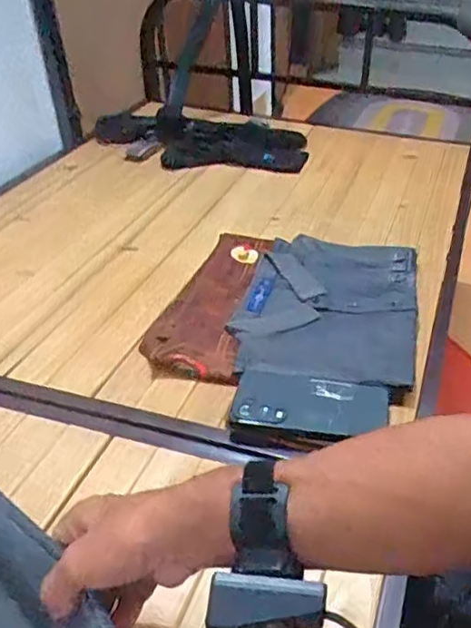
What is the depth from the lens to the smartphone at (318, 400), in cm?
64.0
